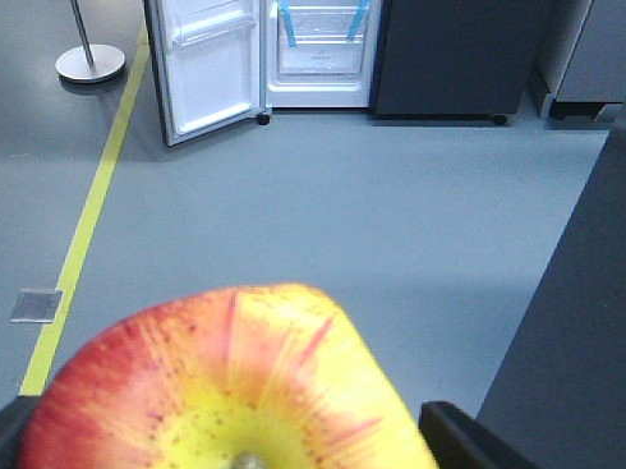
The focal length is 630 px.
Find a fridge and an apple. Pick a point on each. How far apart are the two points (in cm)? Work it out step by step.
Fridge: pixel (234, 60), depth ≈ 198.8 cm
Apple: pixel (226, 459), depth ≈ 10.1 cm
Gap across the image ≈ 74.4 cm
Depth gap = 198.8 - 10.1 = 188.7 cm
Distance = √(gap across the image² + depth gap²) = √(74.4² + 188.7²) = 202.8 cm
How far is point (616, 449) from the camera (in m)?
0.719
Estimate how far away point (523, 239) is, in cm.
177.6
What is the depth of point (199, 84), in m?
1.975
